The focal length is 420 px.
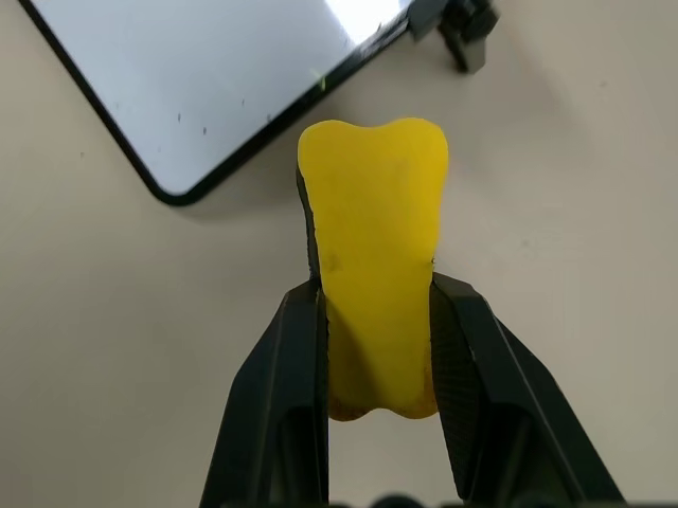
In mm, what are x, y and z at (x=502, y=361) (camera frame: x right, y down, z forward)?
(27, 17, 66)

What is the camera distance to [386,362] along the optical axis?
0.089 metres

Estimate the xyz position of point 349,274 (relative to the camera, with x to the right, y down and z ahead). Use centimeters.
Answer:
(0.3, 0.4, 8.9)

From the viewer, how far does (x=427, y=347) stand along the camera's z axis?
89mm

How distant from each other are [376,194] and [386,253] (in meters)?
0.013

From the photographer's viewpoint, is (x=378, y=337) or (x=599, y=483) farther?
(x=378, y=337)

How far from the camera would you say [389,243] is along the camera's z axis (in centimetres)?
8.9

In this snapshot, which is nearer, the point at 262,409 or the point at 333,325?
the point at 262,409

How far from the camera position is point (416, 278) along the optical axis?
8.9 cm

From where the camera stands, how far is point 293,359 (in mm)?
67

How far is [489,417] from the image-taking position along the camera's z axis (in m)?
0.062

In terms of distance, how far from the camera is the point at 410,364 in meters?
0.089

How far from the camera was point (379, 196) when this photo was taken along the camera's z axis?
9.0 centimetres

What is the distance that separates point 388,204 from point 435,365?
0.035 m

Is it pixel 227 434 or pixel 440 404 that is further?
pixel 440 404

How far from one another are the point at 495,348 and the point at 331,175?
48mm

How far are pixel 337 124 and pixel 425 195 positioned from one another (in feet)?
0.082

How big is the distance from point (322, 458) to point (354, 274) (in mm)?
36

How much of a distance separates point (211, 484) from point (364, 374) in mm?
41

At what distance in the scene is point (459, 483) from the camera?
74 mm

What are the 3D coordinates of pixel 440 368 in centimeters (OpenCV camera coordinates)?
(2.1, 2.3, 8.4)
